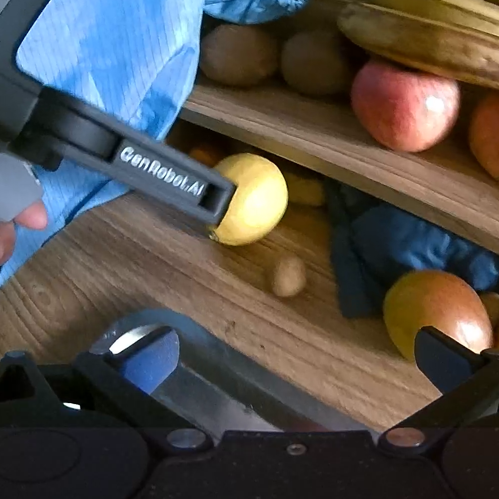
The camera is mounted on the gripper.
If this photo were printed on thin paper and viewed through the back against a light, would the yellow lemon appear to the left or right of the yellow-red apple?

right

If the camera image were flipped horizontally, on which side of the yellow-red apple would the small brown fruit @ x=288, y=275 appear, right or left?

right

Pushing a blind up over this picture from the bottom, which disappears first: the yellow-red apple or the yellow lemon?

the yellow-red apple

